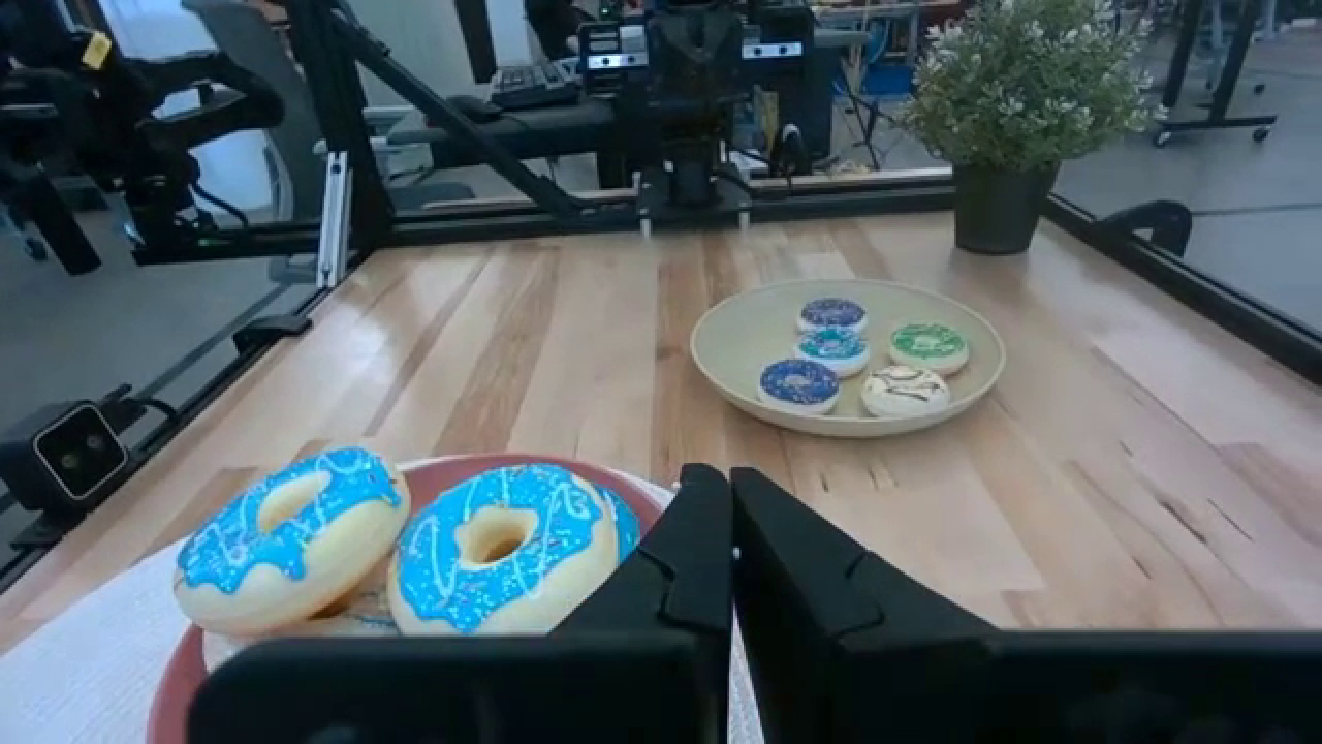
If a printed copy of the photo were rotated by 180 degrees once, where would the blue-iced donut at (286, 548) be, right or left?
Right.
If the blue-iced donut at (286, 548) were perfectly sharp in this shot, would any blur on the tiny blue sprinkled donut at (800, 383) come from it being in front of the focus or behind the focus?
Behind the focus.
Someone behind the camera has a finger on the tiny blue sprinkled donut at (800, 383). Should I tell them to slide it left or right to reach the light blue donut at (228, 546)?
Left.
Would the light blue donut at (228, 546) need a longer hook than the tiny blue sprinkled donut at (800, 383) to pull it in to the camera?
No.
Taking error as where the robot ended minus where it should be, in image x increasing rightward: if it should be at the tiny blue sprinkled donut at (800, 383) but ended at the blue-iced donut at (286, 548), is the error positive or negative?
Negative.
